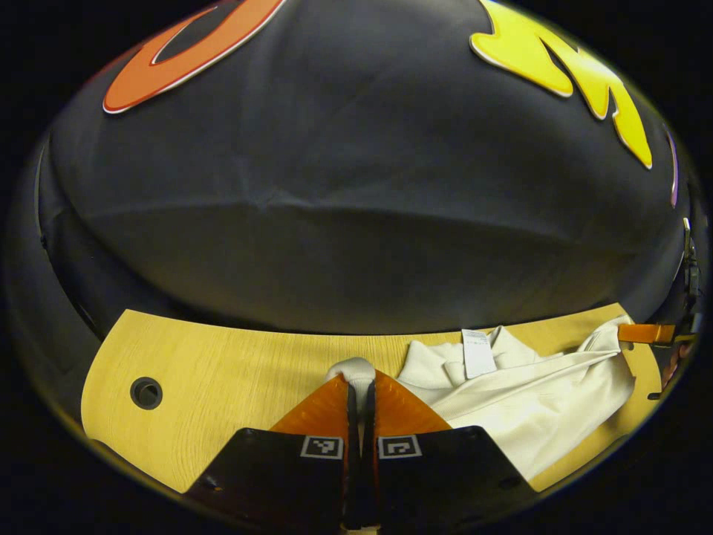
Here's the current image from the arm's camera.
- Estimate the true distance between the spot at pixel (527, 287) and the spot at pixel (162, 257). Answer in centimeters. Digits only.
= 42.1
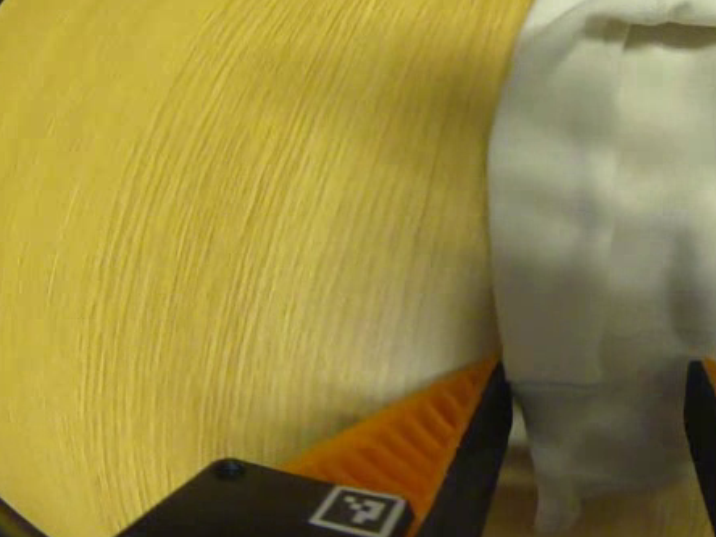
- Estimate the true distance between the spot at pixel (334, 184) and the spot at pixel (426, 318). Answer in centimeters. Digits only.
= 5.5
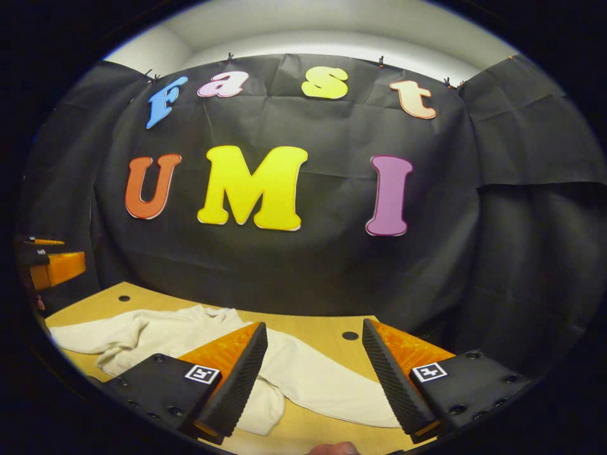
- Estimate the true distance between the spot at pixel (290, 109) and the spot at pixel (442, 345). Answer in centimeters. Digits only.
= 126.2
